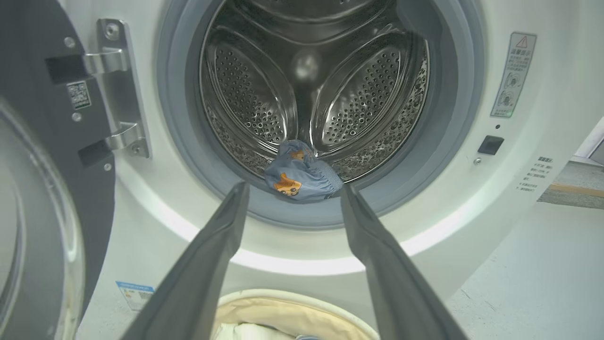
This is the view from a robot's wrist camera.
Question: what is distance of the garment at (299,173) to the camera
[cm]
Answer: 37.0cm.

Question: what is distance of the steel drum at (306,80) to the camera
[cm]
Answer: 58.4cm.

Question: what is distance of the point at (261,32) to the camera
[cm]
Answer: 52.5cm.

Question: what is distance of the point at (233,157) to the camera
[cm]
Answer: 35.6cm.

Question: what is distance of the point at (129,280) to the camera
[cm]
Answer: 39.1cm.

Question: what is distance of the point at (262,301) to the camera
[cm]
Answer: 35.6cm.

